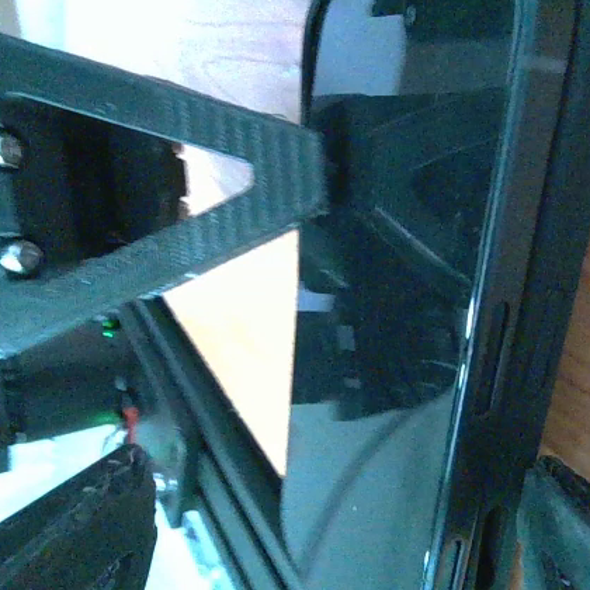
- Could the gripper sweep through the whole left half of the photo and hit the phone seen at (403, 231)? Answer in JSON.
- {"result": "no"}
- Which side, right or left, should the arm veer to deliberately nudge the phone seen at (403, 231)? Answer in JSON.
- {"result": "right"}
